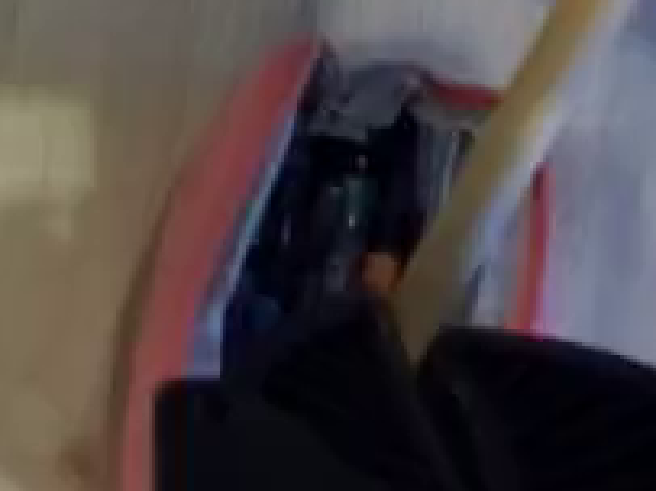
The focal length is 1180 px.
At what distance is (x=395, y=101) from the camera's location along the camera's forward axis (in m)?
0.337

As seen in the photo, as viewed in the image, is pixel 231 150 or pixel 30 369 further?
pixel 30 369

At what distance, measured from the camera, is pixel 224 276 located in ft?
0.847

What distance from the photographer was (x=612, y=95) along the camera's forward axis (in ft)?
1.280

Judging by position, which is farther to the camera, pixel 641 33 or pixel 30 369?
pixel 641 33

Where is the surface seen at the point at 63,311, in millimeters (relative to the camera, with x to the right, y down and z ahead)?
(-81, 20, 353)

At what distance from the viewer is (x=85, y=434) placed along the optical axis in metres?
0.355

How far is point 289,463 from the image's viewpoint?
5.90 inches

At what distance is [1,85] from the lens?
1.142 ft

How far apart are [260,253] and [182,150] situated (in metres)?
0.048

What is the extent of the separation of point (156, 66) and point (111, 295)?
72 mm

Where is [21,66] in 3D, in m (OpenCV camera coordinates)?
(-0.093, -0.055, 0.349)

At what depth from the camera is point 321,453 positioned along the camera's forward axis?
0.502 ft

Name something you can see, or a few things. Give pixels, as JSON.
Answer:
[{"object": "pale yellowish pen", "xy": [538, 85]}]

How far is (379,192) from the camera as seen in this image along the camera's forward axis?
339 mm

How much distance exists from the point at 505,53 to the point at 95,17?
128 millimetres

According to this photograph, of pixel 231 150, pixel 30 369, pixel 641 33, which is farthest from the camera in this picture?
pixel 641 33

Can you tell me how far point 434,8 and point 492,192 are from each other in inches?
8.01
